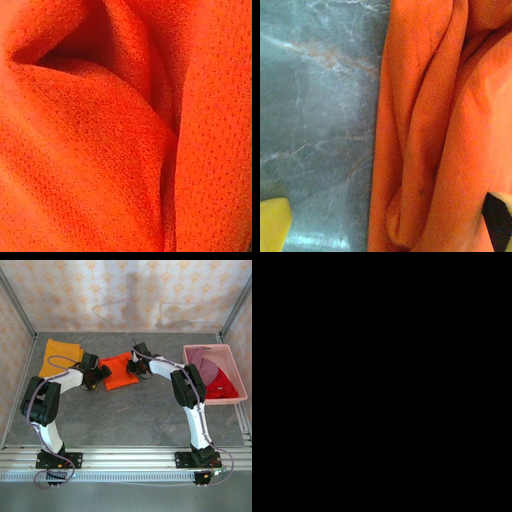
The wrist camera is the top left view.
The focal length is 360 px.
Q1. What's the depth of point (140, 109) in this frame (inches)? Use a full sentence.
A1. From where the picture was taken, point (140, 109) is about 3.7 inches away.

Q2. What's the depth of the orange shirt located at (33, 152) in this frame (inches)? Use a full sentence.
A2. From where the picture was taken, the orange shirt located at (33, 152) is about 3.9 inches away.

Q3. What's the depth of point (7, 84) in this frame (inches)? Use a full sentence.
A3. From where the picture was taken, point (7, 84) is about 3.7 inches away.

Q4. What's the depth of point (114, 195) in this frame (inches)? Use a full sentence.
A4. From where the picture was taken, point (114, 195) is about 3.5 inches away.

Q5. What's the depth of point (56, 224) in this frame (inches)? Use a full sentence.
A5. From where the picture was taken, point (56, 224) is about 3.9 inches away.

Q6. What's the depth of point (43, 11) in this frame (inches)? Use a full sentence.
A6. From where the picture was taken, point (43, 11) is about 3.8 inches away.

